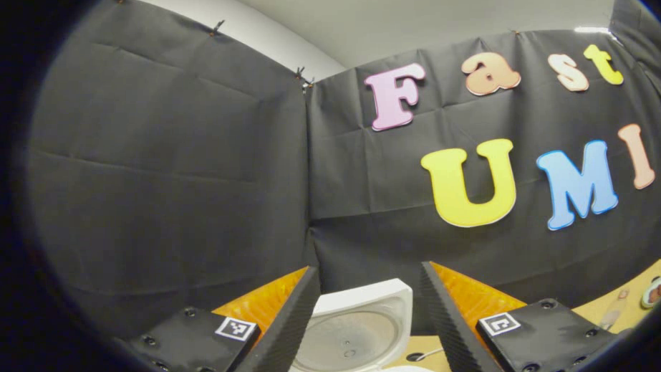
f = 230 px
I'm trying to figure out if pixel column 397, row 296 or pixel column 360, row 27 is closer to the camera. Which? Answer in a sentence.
Measured from the camera, the closer of pixel column 397, row 296 and pixel column 360, row 27 is pixel column 397, row 296.
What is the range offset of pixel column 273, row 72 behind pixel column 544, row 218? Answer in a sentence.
The front-to-back separation from pixel column 544, row 218 back to pixel column 273, row 72 is 50.7cm.
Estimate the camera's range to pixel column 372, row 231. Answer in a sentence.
The depth of pixel column 372, row 231 is 84.3cm.
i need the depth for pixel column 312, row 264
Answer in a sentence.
Pixel column 312, row 264 is at a depth of 95.3cm.
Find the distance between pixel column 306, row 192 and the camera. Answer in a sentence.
The depth of pixel column 306, row 192 is 105.4cm.
